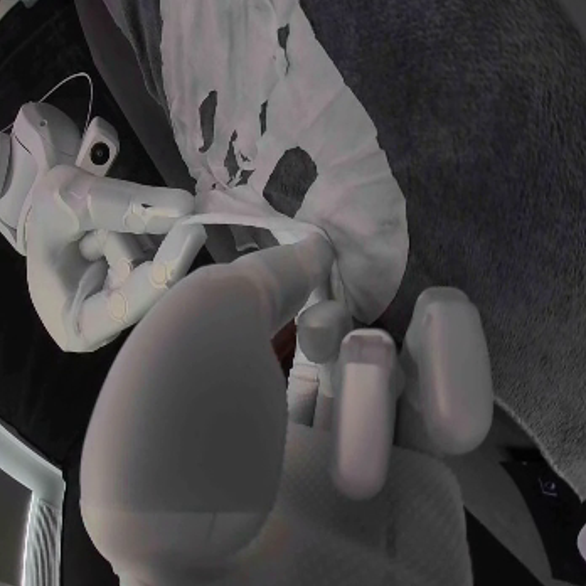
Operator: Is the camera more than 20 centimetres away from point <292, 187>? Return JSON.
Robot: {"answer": false}
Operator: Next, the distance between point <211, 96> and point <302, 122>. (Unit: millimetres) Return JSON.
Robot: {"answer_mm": 73}
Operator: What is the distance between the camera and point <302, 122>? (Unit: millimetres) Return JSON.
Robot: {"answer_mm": 83}
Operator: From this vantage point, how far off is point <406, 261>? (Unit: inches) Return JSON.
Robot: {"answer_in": 3.3}
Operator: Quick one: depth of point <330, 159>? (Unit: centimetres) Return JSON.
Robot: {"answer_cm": 8.4}
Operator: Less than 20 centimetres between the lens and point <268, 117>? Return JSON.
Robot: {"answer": true}
